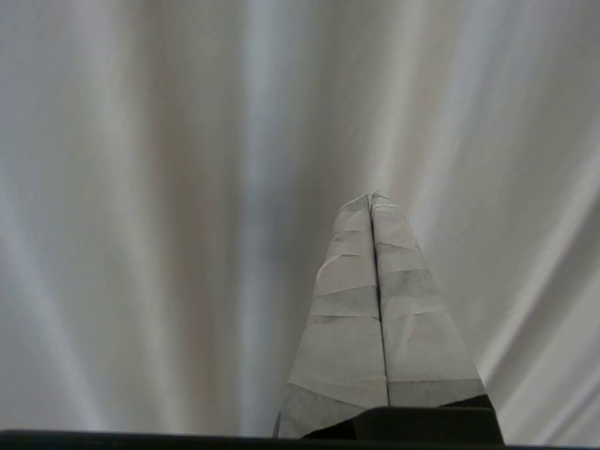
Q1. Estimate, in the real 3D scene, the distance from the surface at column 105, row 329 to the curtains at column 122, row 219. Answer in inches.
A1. 3.4

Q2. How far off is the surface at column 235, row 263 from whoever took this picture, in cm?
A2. 24.4

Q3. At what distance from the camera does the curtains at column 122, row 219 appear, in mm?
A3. 224

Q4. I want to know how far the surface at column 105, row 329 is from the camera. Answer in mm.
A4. 267

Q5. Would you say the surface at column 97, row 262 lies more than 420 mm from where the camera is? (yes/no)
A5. No.

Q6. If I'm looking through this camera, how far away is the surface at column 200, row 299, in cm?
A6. 25.7

